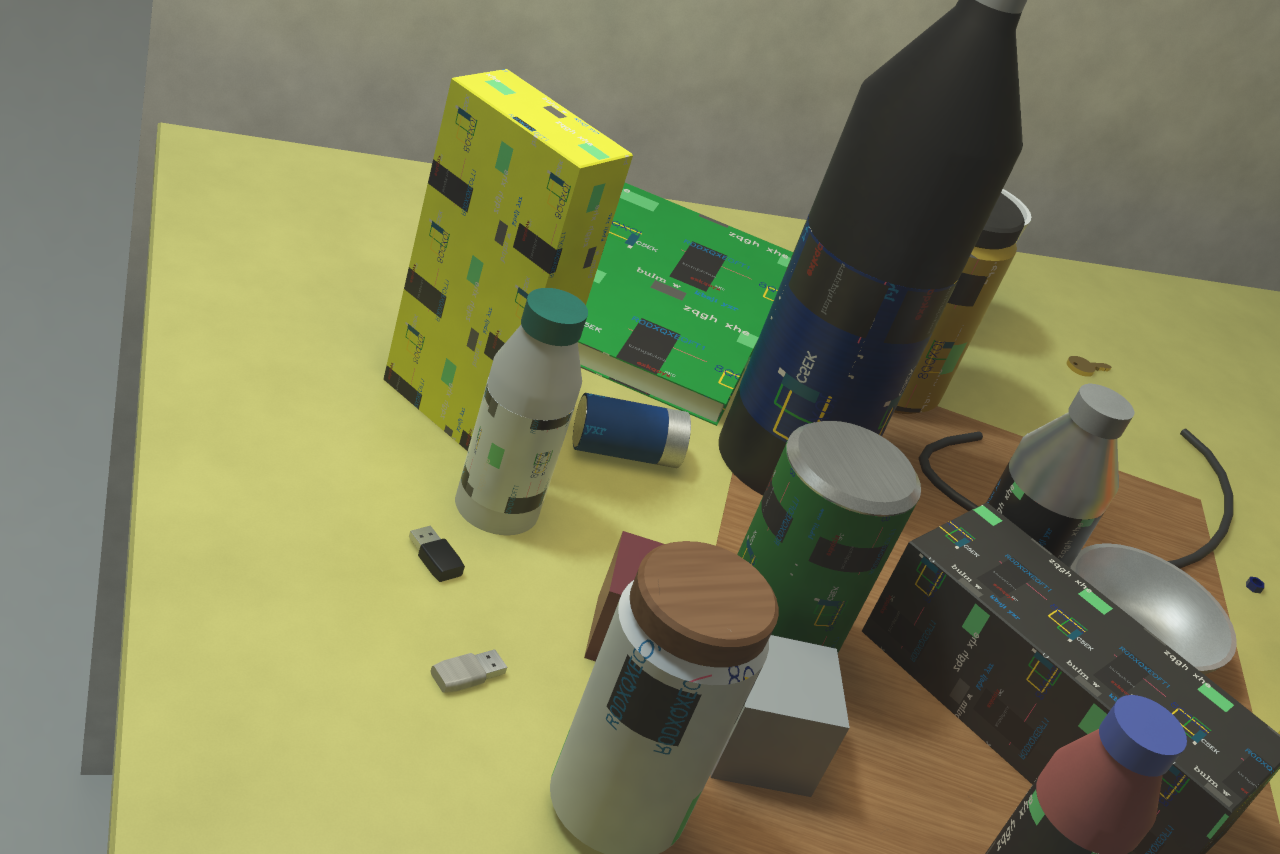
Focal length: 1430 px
Comparing the can at (829, 526) and the book at (678, 304), the smaller distance from the camera belongs to the can.
Along the camera's viewing axis, the plug at (467, 670) is 65.0 cm out.
Comparing the battery at (631, 430) and pixel (620, 769), the smaller distance from the camera belongs to pixel (620, 769).
The front-to-back separation from pixel (974, 167) back to pixel (106, 395) is 130.3 cm.
From the camera's viewpoint, the farther of pixel (996, 70) and pixel (655, 259) is pixel (655, 259).
The distance from the camera to pixel (763, 776) is 64.8 cm.
Along the camera's viewing axis, pixel (974, 142) is 69.9 cm out.
